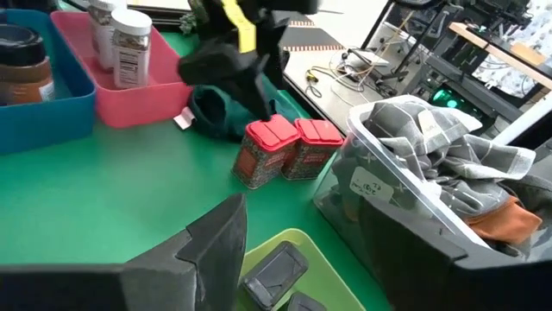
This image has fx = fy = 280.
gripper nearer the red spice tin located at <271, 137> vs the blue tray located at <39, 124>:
red spice tin
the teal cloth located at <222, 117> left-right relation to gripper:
left
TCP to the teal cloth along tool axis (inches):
11
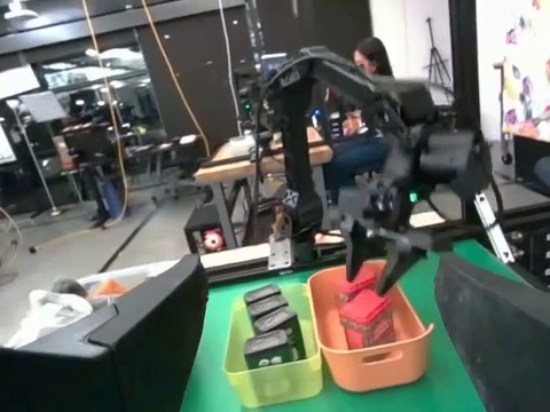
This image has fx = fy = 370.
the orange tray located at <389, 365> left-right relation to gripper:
right
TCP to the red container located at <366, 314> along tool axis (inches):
13
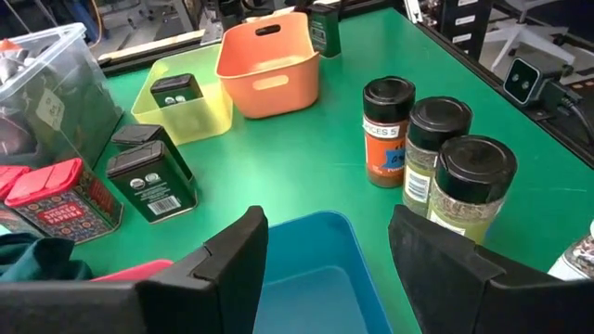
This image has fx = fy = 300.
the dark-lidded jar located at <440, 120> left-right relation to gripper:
right
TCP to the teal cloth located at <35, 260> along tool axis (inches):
4
